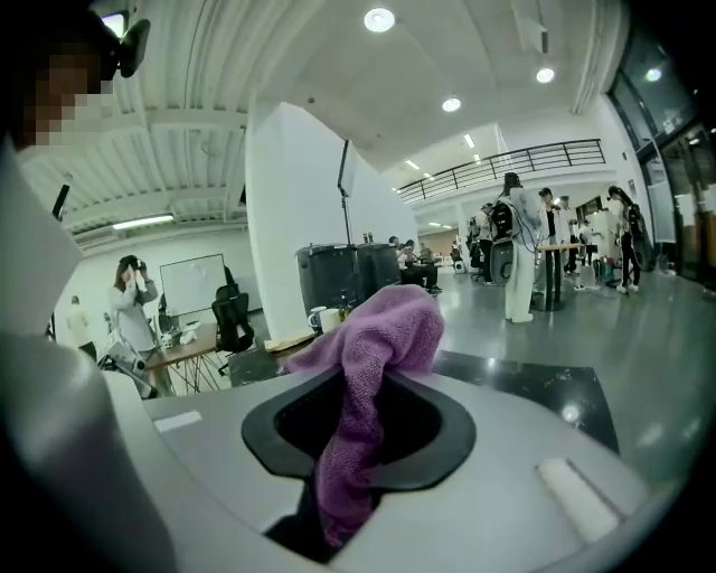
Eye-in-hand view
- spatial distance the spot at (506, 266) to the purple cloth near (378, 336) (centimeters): 202.7
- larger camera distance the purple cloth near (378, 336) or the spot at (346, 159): spot at (346, 159)
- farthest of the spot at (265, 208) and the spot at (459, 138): spot at (459, 138)
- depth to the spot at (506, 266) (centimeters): 144.3
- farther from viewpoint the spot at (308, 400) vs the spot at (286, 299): spot at (286, 299)
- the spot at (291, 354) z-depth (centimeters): 55.1
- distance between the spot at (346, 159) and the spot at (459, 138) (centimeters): 555.5
